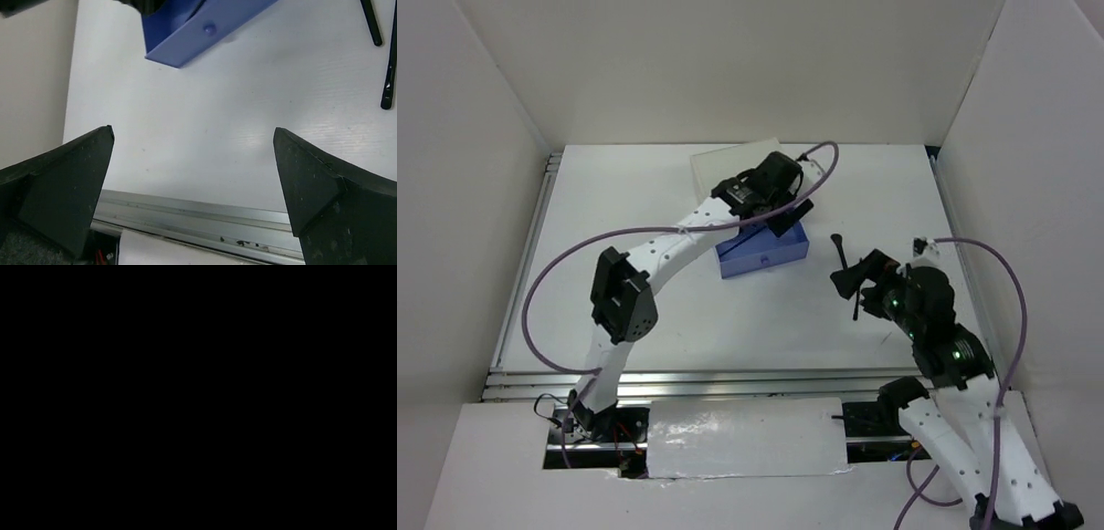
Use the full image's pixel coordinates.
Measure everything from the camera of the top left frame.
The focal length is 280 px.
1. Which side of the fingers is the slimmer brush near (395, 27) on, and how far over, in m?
right by 0.206 metres
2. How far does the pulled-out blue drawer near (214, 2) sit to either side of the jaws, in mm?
right by 20 millimetres
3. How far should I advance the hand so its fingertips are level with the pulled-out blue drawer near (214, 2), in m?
0.259 metres
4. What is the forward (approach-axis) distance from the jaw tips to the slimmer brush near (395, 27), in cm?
16.5 centimetres
